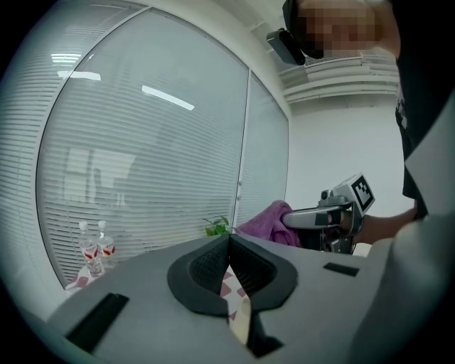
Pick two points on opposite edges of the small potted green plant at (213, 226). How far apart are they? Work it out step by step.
Actual size ≈ 14.3 cm
Endpoints: (205, 228), (228, 224)
Apparent size = √((228 − 205)² + (228 − 224)²) = 23 px
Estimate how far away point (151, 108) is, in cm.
37.3
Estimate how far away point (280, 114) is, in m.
1.320
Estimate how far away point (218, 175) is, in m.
0.670
